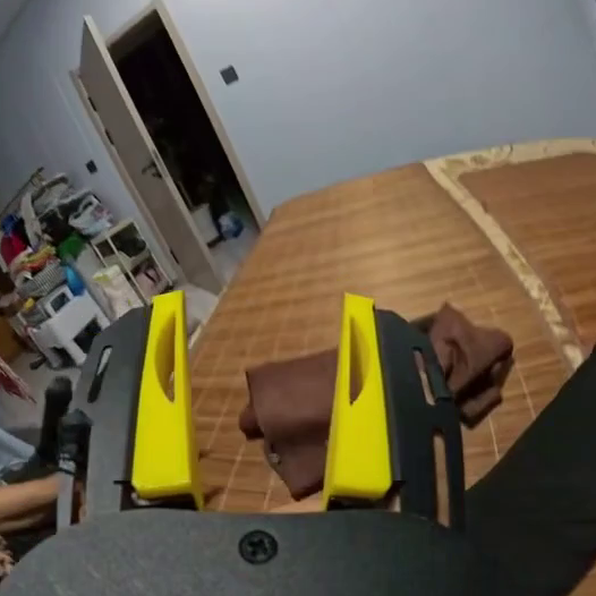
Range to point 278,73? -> 2.00 m.
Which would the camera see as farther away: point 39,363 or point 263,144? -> Point 39,363.
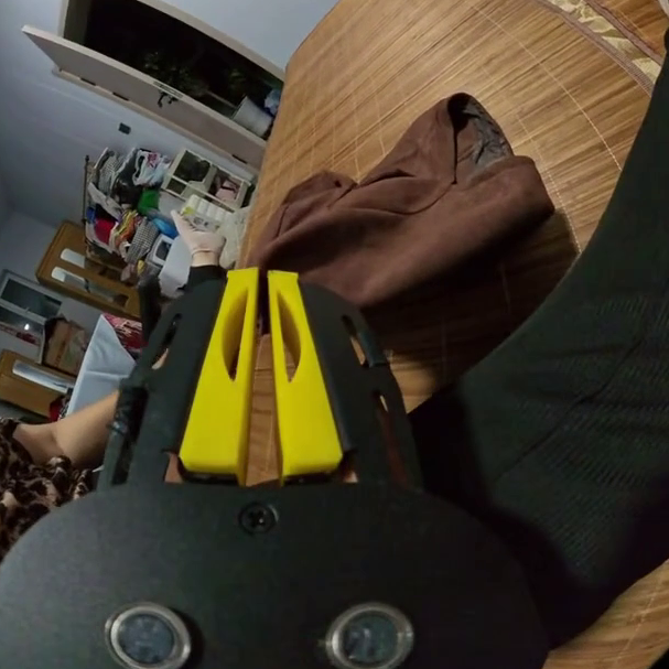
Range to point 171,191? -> 2.60 m.
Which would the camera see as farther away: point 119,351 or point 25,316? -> Point 25,316.
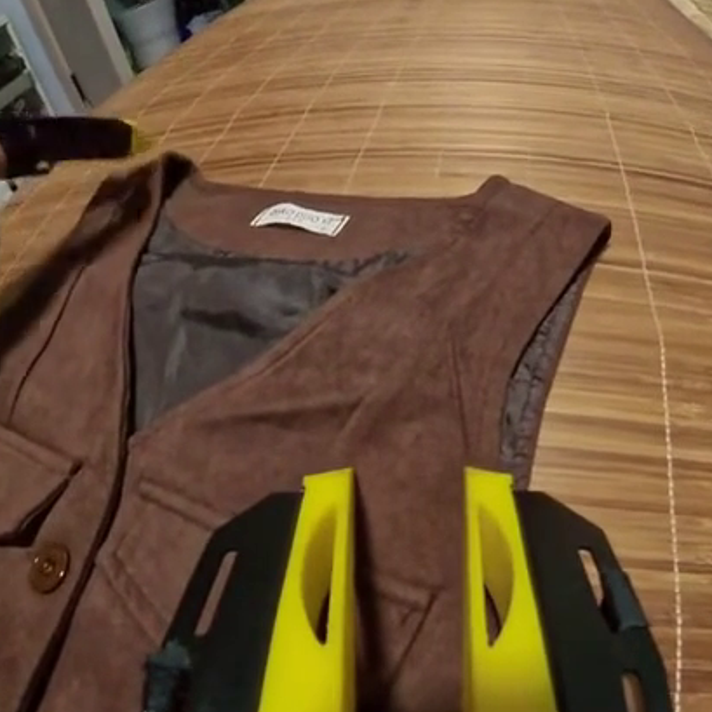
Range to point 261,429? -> 0.22 m.
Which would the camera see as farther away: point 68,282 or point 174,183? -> Point 174,183.
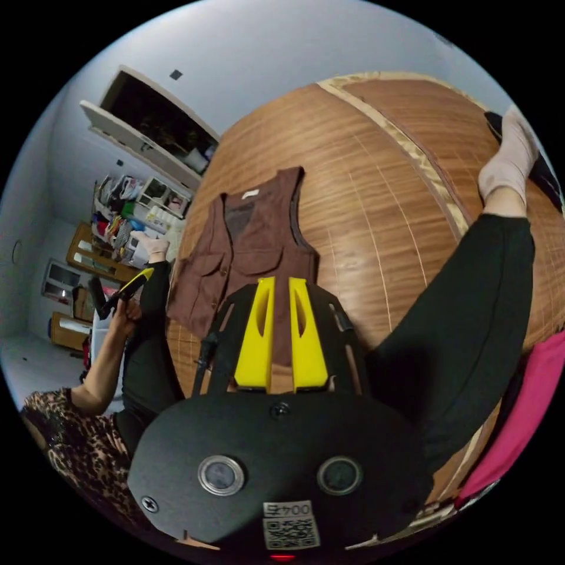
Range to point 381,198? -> 0.27 m.
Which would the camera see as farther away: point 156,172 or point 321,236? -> Point 156,172.
